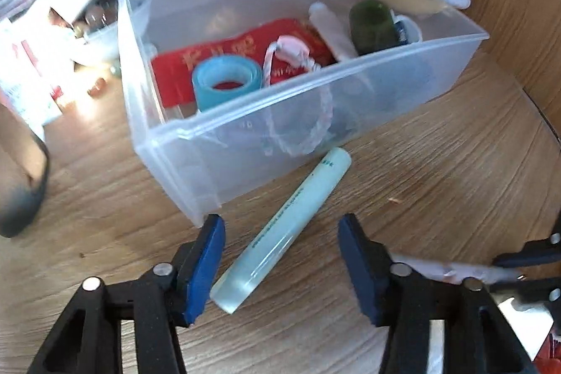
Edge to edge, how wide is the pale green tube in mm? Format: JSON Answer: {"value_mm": 16}
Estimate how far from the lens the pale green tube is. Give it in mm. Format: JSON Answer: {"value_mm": 137}
